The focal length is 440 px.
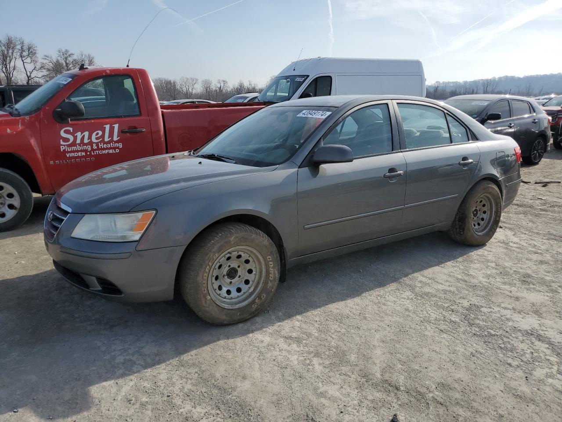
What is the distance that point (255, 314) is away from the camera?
11.0ft

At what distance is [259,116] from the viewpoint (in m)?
4.48

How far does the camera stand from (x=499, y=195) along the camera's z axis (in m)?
4.91

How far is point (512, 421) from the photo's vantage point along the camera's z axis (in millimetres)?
2342

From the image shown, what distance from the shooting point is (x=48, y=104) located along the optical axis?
5543 mm

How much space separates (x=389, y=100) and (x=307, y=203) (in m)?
1.49

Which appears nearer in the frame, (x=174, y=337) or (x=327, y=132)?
(x=174, y=337)

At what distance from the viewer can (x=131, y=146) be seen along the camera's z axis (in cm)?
589

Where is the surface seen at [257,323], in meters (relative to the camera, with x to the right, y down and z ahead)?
(-0.17, 0.84, 3.30)

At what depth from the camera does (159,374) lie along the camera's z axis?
8.87 feet

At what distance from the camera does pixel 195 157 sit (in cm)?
410

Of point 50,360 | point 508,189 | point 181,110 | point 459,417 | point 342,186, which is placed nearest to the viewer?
point 459,417

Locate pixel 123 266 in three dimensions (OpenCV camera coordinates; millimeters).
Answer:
(-1027, 359, 2881)

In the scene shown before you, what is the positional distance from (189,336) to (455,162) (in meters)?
3.06

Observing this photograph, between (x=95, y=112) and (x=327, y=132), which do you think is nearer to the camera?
(x=327, y=132)

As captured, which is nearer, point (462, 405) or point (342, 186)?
point (462, 405)

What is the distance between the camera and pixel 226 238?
3084 millimetres

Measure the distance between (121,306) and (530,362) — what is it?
2.99m

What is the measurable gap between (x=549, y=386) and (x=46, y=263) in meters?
4.33

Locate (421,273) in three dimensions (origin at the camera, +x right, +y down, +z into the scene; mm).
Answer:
(1342, 592, 4223)

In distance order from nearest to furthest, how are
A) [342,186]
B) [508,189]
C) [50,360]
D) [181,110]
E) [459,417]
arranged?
[459,417] → [50,360] → [342,186] → [508,189] → [181,110]

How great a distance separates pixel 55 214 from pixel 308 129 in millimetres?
2126

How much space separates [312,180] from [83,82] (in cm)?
382
